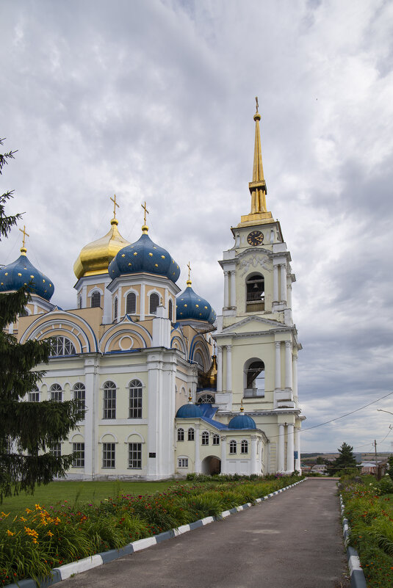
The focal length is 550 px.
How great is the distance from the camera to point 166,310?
33875mm

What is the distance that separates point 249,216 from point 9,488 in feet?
98.8

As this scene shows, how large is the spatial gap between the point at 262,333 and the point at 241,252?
20.1 ft

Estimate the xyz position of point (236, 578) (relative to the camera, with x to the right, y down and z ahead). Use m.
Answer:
(0.51, 3.62, 6.93)

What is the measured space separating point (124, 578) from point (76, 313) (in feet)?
95.1

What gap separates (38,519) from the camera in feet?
26.1

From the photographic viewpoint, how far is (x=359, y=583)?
6227mm

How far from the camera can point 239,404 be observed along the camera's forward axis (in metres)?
34.6

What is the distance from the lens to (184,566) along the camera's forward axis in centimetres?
753

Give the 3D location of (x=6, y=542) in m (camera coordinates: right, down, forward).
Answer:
(-2.36, 3.09, 6.79)

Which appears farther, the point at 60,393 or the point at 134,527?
the point at 60,393

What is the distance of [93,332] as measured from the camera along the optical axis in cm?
3388

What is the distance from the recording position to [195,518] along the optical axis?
1127cm

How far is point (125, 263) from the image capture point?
36.2 m

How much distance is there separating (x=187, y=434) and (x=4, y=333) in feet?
71.3

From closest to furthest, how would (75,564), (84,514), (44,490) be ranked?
(75,564) < (84,514) < (44,490)

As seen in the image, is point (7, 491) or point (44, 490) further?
point (44, 490)

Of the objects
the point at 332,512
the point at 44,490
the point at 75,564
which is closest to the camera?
the point at 75,564

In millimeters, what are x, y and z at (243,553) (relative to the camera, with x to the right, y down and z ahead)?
(728, 4024, 8438)

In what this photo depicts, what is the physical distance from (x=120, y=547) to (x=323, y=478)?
35.2m

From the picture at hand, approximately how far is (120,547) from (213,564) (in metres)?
1.48

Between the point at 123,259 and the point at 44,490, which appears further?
the point at 123,259

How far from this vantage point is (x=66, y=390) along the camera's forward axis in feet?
111
